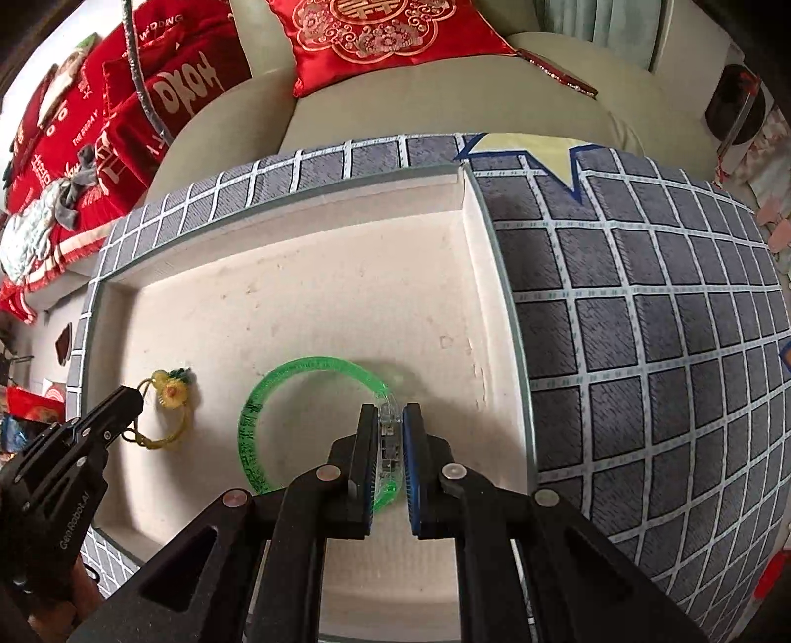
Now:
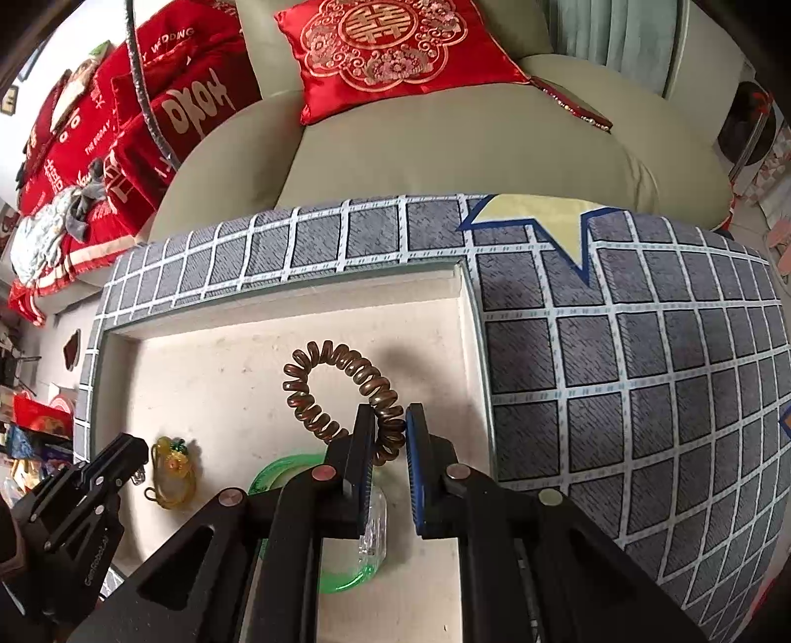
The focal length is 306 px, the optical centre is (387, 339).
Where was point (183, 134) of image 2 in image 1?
[174, 113]
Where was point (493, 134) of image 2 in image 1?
[483, 97]
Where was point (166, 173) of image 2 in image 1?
[159, 150]
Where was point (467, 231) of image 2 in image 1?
[465, 160]
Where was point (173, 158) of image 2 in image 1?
[166, 133]
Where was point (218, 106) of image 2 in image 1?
[208, 87]
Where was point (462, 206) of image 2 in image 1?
[459, 140]
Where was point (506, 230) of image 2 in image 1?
[501, 159]
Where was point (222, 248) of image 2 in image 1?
[224, 192]
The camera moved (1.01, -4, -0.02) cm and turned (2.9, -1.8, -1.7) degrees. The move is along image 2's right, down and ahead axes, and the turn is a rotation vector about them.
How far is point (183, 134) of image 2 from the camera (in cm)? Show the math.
In image 1: (174, 113)
Lens distortion: too large to triangulate
Estimated depth ≈ 51.0 cm
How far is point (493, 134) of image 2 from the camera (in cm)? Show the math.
In image 1: (483, 97)
Lens distortion: too large to triangulate
Estimated depth ≈ 30.2 cm
